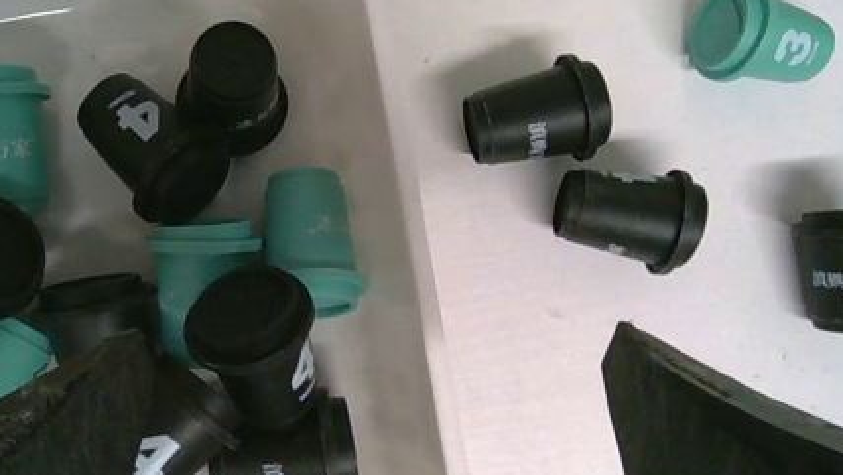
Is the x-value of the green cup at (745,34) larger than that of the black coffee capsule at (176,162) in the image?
Yes.
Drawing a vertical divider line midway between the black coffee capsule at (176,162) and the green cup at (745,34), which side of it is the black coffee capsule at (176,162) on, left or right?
Left.
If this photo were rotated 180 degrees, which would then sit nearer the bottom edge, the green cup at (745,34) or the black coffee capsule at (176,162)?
The green cup.
